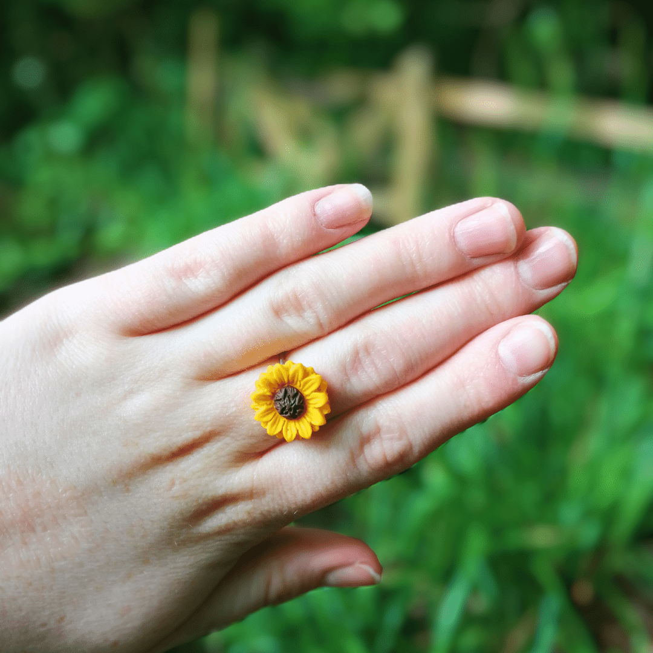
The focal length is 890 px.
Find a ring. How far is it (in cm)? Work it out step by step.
Position in the image: (291, 400)
Edge pixels: (275, 364), (308, 439)
Size in pixels = √((308 - 275)² + (439 - 364)²) = 82 px
Physical size ≈ 1.6 cm
Depth = focal length · physical size / size in pixels = 890 · 1.6 / 82 = 17.4 cm
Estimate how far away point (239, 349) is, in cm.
18.2
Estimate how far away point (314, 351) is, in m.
0.184
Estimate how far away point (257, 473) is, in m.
0.185
